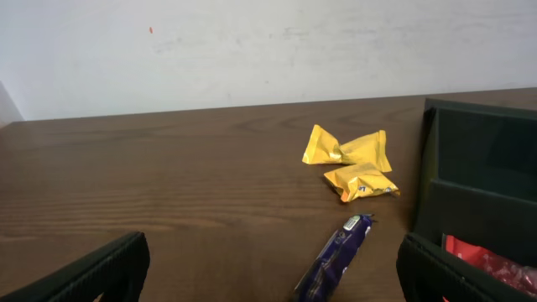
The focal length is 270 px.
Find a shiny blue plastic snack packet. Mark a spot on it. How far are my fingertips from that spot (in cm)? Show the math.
Where the fingertips would meet: at (267, 248), depth ~ 9.5 cm
Shiny blue plastic snack packet: at (317, 284), depth ~ 21.5 cm
Ahead = object depth - fingertip depth = 21.5 - 9.5 = 12.0 cm
Right of the fingertips ~ 3.9 cm
Down from the fingertips ~ 7.2 cm
Total distance = sqrt(ahead**2 + right**2 + down**2) = sqrt(12.0**2 + 3.9**2 + 7.2**2) = 14.5 cm
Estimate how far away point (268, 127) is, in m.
0.51
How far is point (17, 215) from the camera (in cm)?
34.4
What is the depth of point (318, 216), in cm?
31.9
